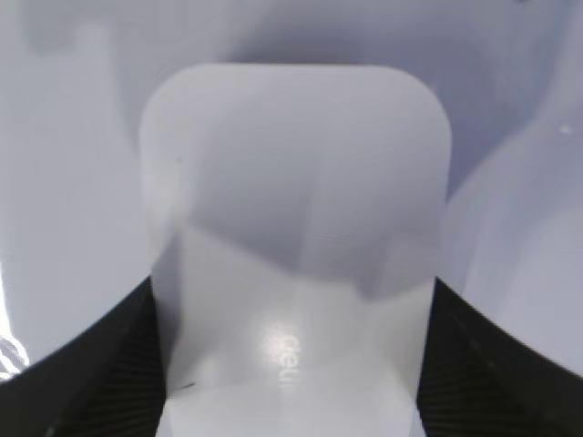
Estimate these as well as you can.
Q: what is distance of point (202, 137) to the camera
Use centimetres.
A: I'd estimate 9.2 centimetres.
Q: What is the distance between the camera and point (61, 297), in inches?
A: Around 5.5 inches.
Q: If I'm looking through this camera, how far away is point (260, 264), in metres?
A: I'd say 0.099 metres.
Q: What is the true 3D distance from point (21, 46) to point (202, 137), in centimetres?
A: Somewhere around 5.7 centimetres.
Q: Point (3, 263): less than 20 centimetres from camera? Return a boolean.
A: true
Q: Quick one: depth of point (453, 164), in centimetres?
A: It's roughly 13.0 centimetres from the lens.
